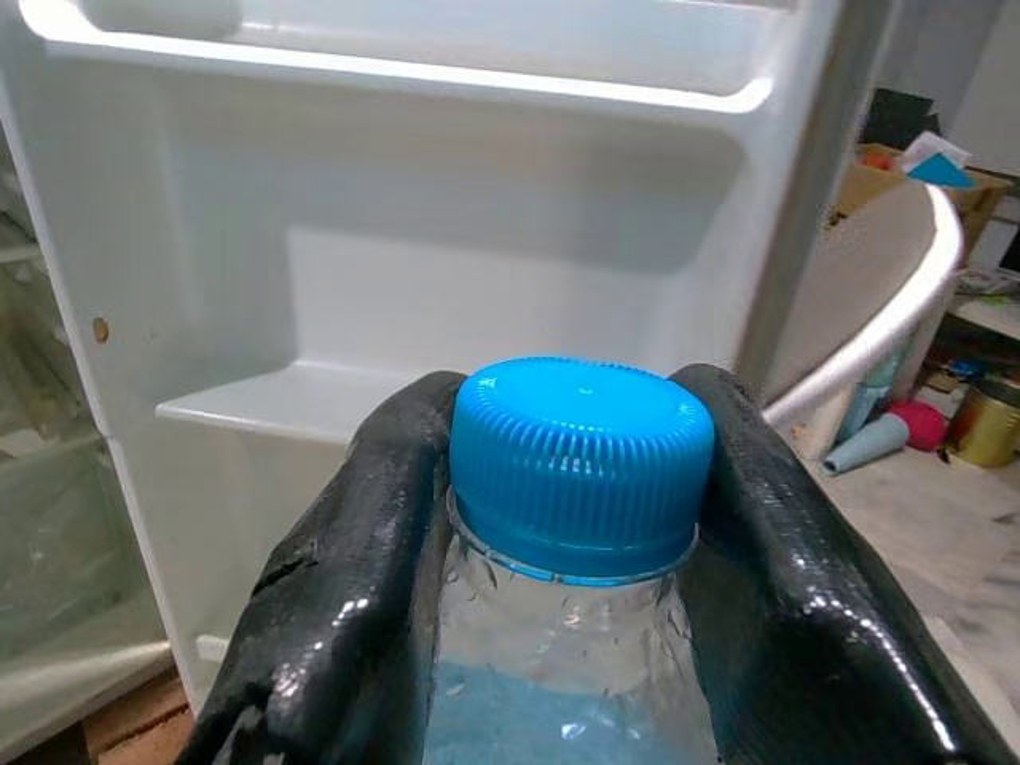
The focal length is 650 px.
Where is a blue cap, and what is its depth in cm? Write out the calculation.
Pixel: (582, 458)
Edge pixels: (452, 453), (705, 483)
Size in the image = sqrt((705 - 452)^2 + (483 - 453)^2) = 255 px
True size: about 2.8 cm
Distance from the camera = focal length * true size / size in the image = 650 * 2.8 / 255 = 7.1 cm
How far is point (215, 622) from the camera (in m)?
0.540
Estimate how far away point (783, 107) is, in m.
0.268
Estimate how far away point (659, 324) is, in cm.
39.1
